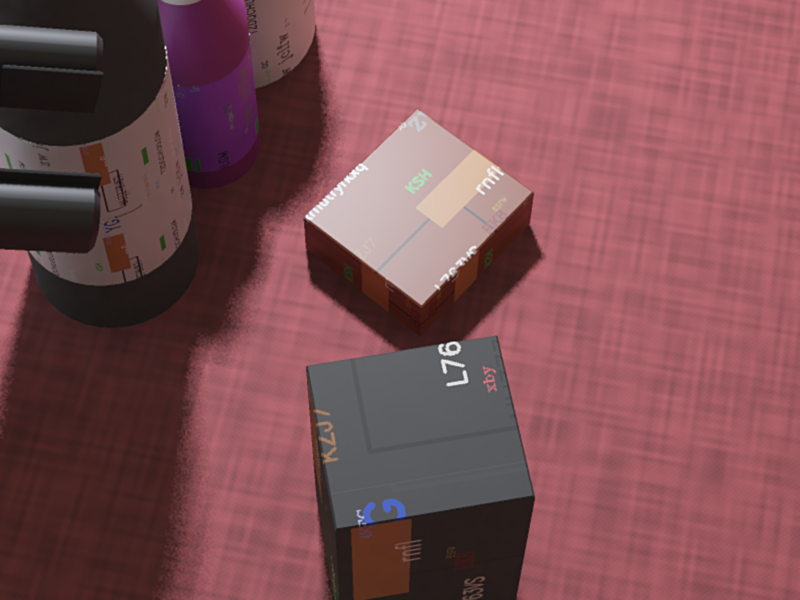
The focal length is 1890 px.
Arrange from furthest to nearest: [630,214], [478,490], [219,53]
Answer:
[630,214], [219,53], [478,490]

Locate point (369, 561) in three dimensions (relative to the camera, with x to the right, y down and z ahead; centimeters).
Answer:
(-1.1, 9.7, 70.2)

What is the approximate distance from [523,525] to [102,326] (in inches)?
9.65

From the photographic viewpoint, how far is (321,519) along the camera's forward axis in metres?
0.79

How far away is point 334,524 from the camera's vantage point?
670 millimetres

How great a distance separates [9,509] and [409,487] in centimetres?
21.7

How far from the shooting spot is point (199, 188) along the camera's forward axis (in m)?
0.89

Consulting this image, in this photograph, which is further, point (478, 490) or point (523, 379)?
point (523, 379)

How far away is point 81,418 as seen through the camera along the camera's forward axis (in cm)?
82.9

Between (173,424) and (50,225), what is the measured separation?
378 millimetres

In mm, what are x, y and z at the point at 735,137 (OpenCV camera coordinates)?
(160, -78, 902)

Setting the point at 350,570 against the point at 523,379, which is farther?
the point at 523,379

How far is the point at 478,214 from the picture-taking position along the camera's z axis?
84.6 cm

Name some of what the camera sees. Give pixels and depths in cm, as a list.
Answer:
- box (418, 221): 84.4 cm

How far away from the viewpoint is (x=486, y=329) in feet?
2.79

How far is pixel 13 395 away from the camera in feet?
2.73

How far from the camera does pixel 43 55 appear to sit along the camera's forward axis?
469mm

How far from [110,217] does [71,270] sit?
0.05 meters
